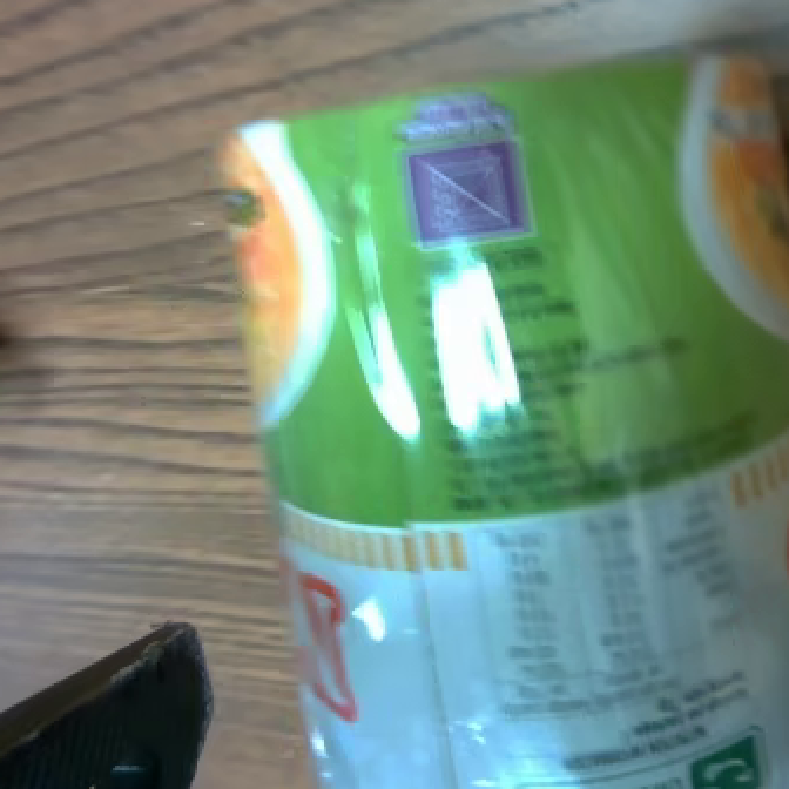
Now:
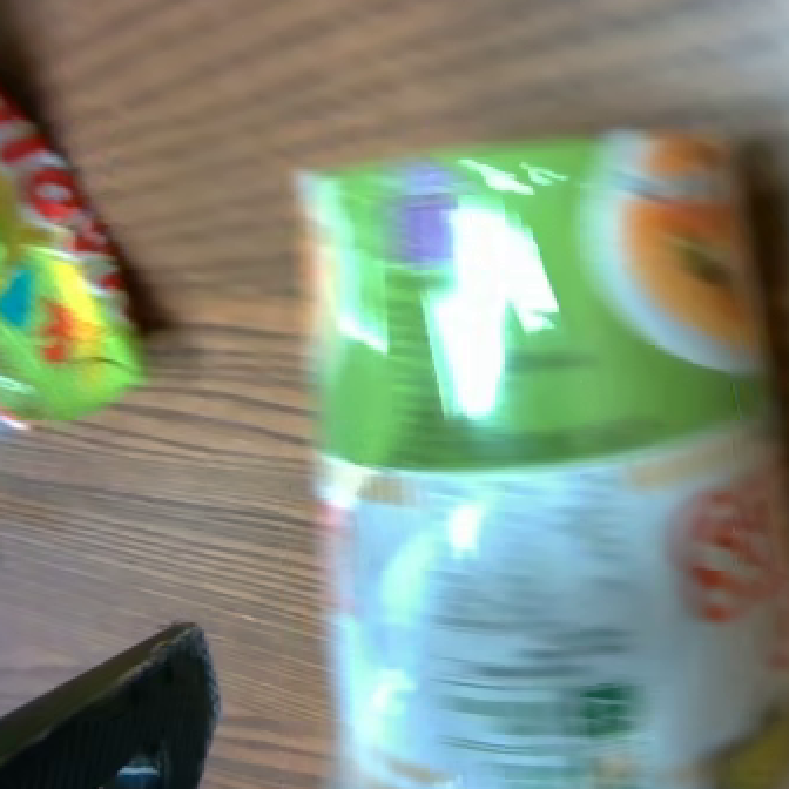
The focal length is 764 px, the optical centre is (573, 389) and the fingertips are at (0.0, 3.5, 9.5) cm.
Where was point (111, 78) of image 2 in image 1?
out of view
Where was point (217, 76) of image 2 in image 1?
[43, 22]
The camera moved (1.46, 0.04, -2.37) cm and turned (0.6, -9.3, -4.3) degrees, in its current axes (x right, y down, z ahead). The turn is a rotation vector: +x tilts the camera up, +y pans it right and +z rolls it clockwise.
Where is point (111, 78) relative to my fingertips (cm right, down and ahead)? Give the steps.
Same point in image 1: out of view, so can't triangulate
Depth ≈ 20.4 cm
Right of the camera ≈ -12.5 cm
Down from the camera ≈ -8.4 cm
From the fingertips = (right, down, depth) − fingertips = (-12.5, -8.4, 20.4) − (0.0, 3.5, 9.5) = (-12.5, -11.9, 10.9) cm
Between the fingers? no
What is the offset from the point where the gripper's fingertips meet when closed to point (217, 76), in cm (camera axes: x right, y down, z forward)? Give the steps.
Same point in image 1: (43, 22)
Lens distortion: small
Corrected for the turn = (43, 22) rotated by (-0.6, 9.3, 4.3) degrees = (236, 33)
Disparity in y = 33 − 76 = -43 px
Pixels from centre = 33 − 389 = -356 px
Depth = (focal length × move down − pixels from centre × move ahead) ÷ disparity = (764 × 0.04 − (-356) × (-2.37)) ÷ (-43) = (30.56 − 843.72) ÷ (-43) = -813.16 ÷ (-43) = 18.9 cm
Right of the camera = (x − centre x) × depth ÷ focal length = (217 − 573) × 18.9 ÷ 764 = -8.8 cm
Down from the camera = (y − centre y) × depth ÷ focal length = (76 − 389) × 18.9 ÷ 764 = -7.7 cm
From the fingertips = (right, down, depth) − fingertips = (-8.8, -7.7, 18.9) − (0.0, 3.5, 9.5) = (-8.8, -11.2, 9.4) cm
Between the fingers? no
